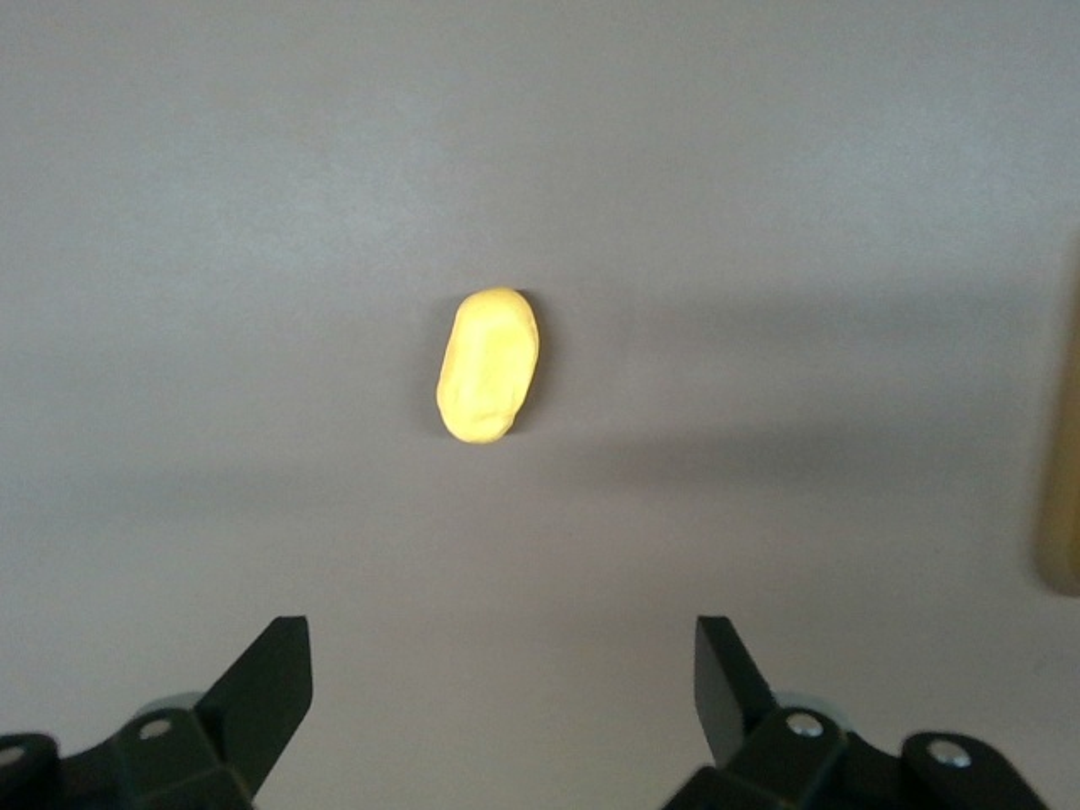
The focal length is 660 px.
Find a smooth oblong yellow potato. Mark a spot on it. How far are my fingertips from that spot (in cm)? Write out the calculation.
Where the fingertips would meet: pixel (504, 659), depth ≈ 16.4 cm
Smooth oblong yellow potato: pixel (493, 346), depth ≈ 36.5 cm
Ahead = object depth - fingertip depth = 36.5 - 16.4 = 20.1 cm
Right of the fingertips ≈ -1.8 cm
Down from the fingertips ≈ -9.9 cm
Straight-line distance = √(ahead² + right² + down²) = √(20.1² + (-1.8)² + (-9.9)²) = 22.5 cm
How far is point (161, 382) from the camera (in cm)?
42.6
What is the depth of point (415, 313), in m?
0.412
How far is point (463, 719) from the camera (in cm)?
46.6
